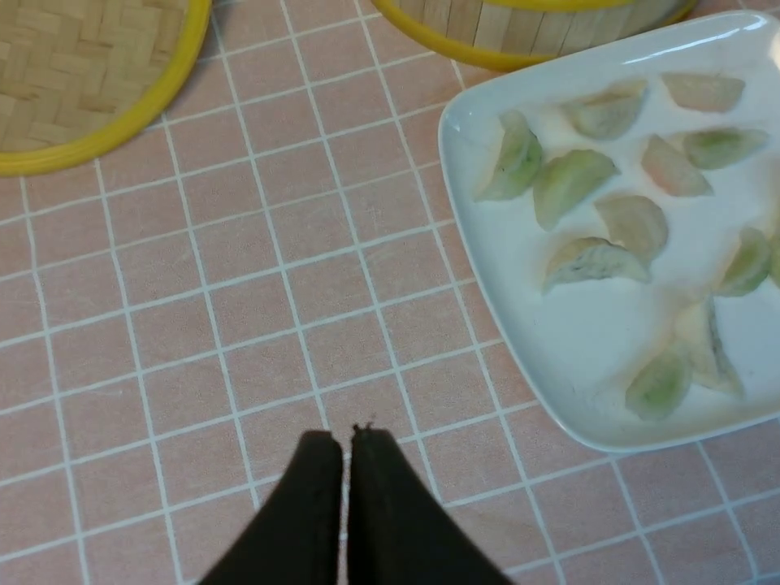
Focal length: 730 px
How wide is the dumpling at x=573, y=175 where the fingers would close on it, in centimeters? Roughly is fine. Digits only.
3
